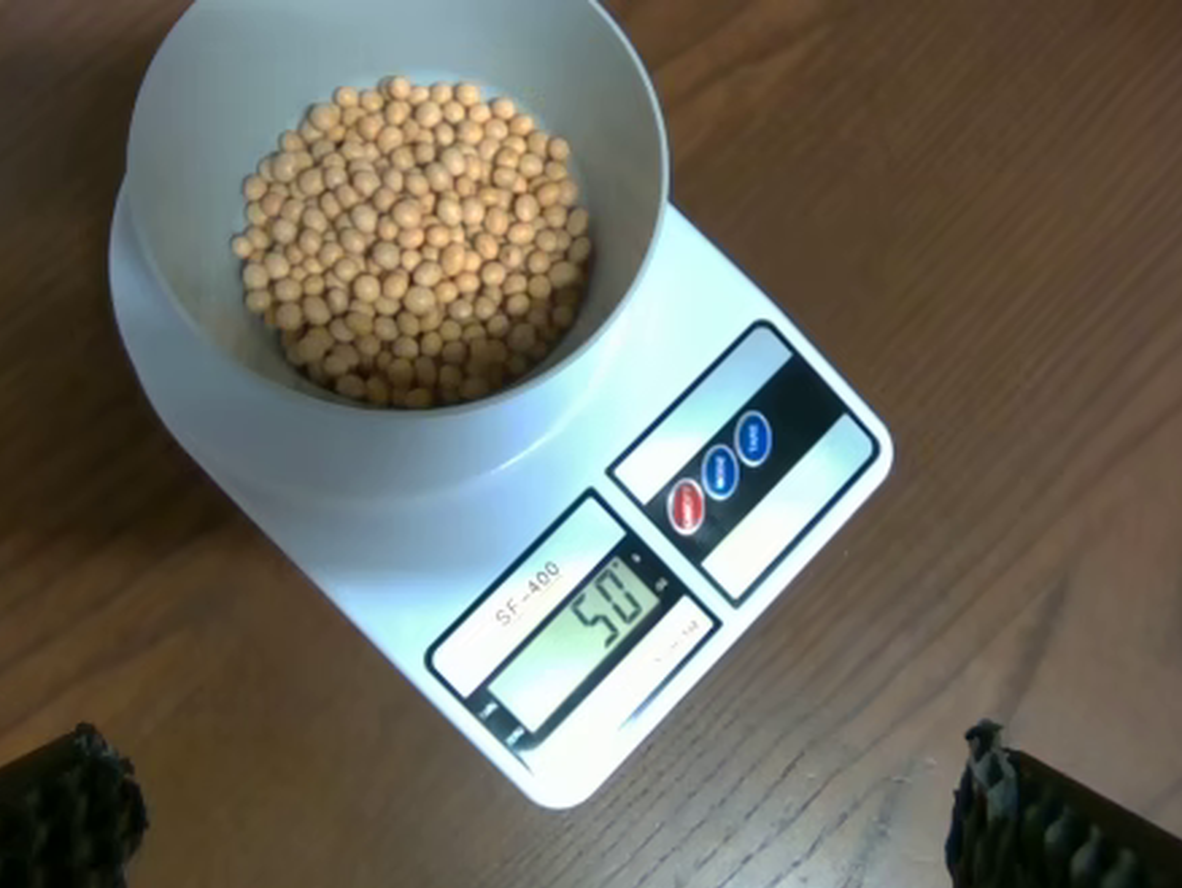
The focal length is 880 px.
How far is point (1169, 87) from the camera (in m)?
0.309
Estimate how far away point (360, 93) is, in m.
0.241
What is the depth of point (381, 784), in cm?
25.4
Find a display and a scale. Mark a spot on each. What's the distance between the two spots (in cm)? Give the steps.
Display: at (608, 608), depth ~ 24.8 cm
Scale: at (554, 535), depth ~ 24.8 cm
Difference in the image plane ~ 2.6 cm
Depth difference = 24.8 - 24.8 = 0.0 cm
Distance = sqrt(difference in the image plane**2 + depth difference**2) = sqrt(2.6**2 + 0.0**2) = 2.6 cm
